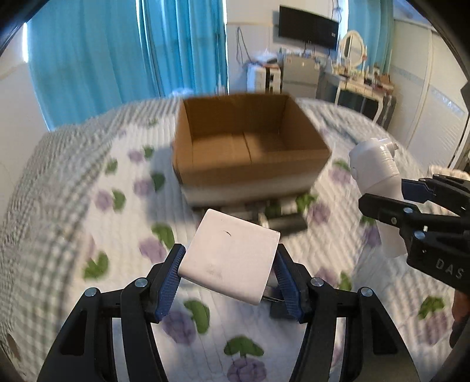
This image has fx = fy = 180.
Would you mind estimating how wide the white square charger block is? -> about 4.8 cm
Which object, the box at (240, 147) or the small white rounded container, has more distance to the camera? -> the box
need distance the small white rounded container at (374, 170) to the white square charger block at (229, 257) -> about 12.4 cm
